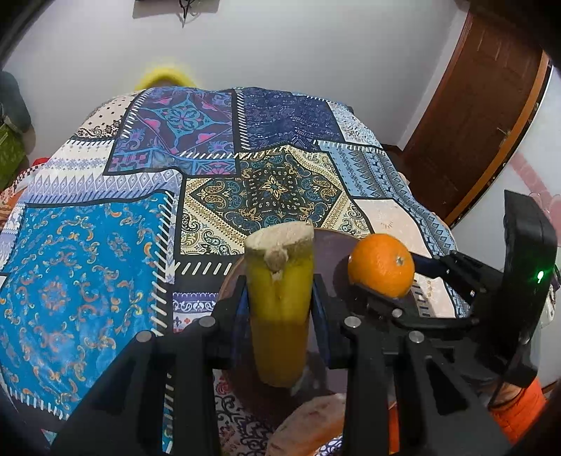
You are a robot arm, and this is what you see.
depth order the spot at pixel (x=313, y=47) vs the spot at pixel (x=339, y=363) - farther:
the spot at pixel (x=313, y=47)
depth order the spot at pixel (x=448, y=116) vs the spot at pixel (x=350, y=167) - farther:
the spot at pixel (x=448, y=116)
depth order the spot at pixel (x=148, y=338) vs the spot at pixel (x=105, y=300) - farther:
the spot at pixel (x=105, y=300)
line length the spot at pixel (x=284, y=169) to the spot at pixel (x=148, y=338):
27.4 cm
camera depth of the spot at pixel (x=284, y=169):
30.0 cm
